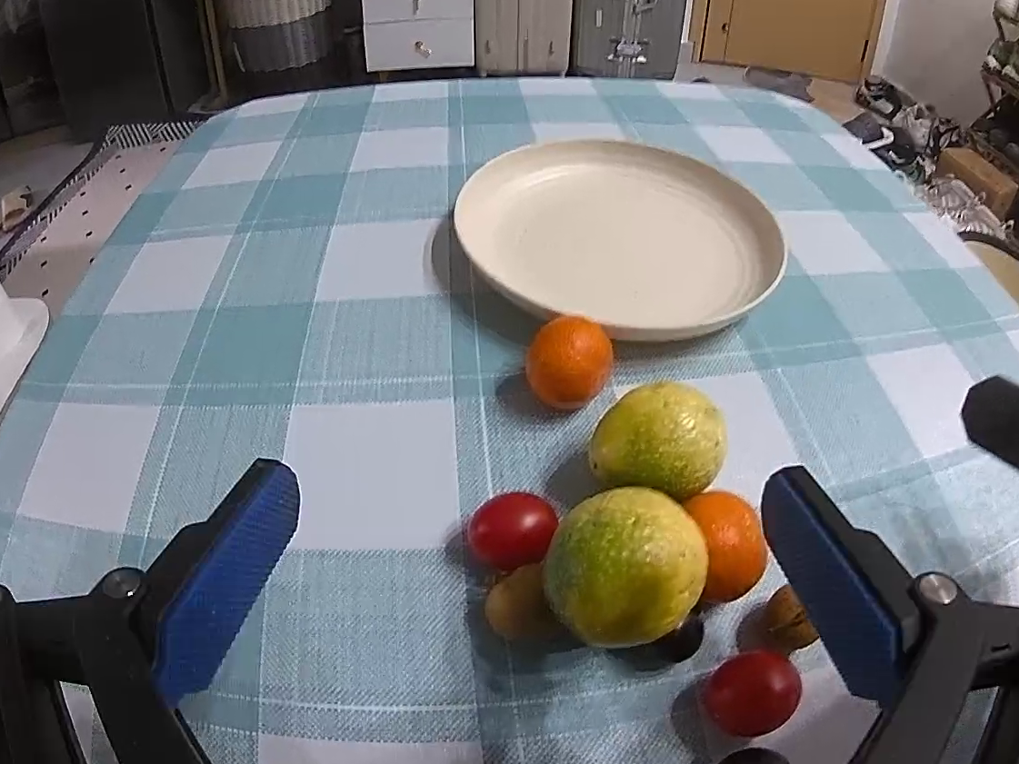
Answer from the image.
Question: Please tell me the depth of the orange at (568, 361) as seen from the camera. Answer in centimetres. Round it.
Answer: 27

Question: i need the depth for the cream plate at (618, 235)
Answer in centimetres. Round it.
Answer: 41

Question: The orange at (568, 361): how wide, in centimetres? Round it.
Answer: 4

